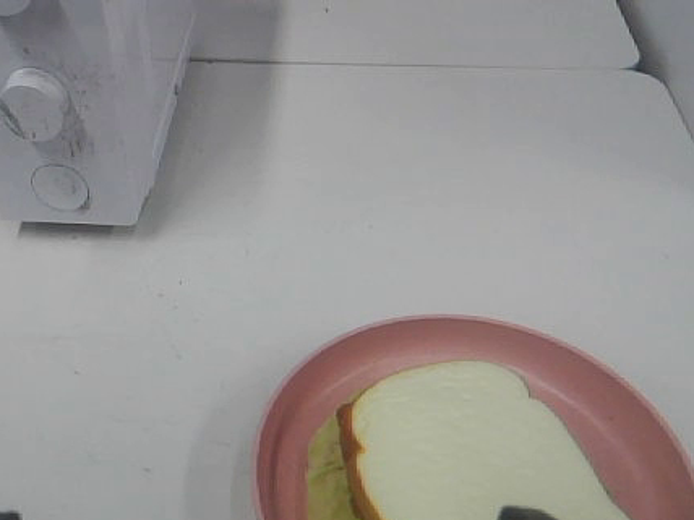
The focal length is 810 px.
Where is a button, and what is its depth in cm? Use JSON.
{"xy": [59, 187], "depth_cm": 51.3}
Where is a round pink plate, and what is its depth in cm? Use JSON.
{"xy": [633, 449], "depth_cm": 41.4}
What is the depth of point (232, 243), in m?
0.544
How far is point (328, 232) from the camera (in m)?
0.549
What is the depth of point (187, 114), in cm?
65.0
